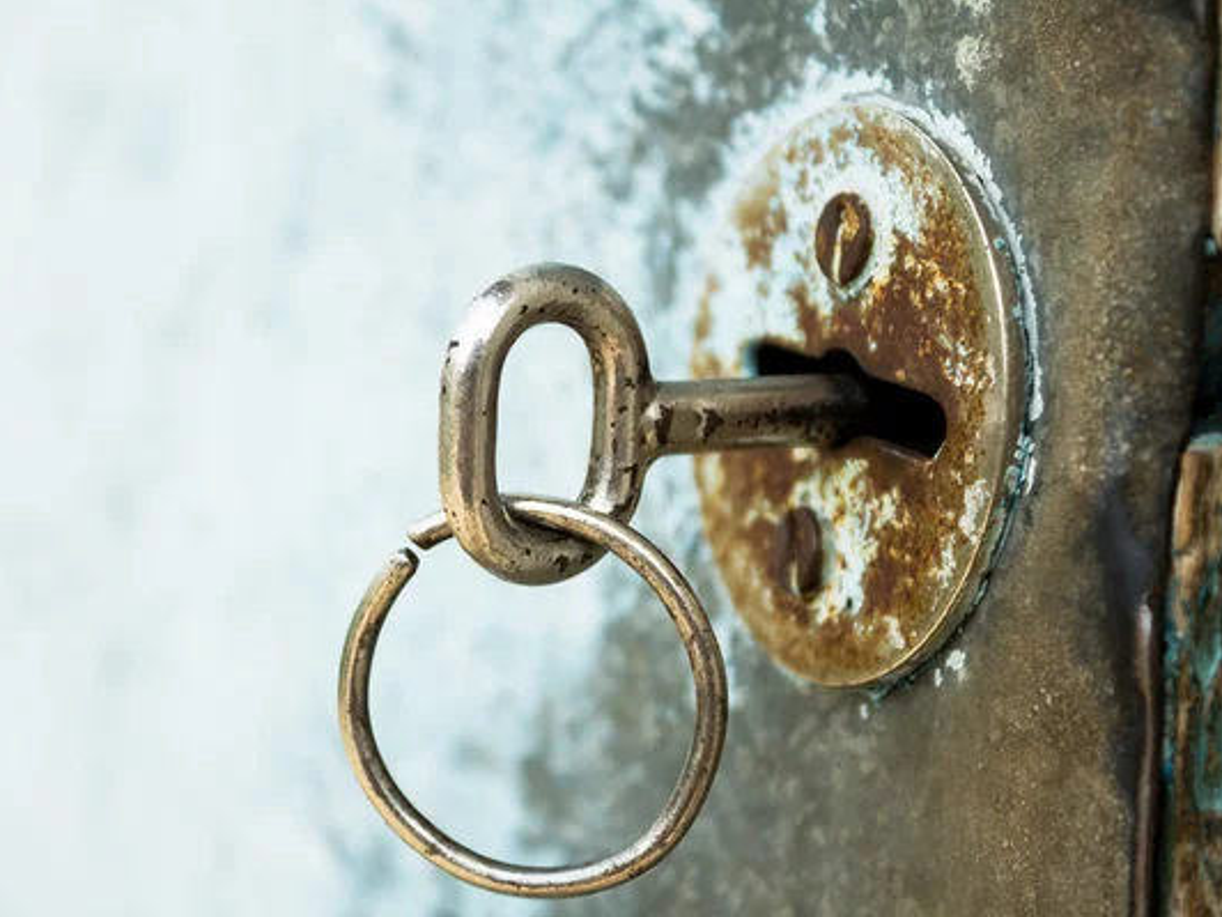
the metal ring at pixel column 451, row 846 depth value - 18.3 cm.
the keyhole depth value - 19.6 cm.
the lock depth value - 18.7 cm.
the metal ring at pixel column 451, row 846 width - 2.8 cm.
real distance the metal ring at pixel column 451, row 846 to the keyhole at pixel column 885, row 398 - 4.8 cm.
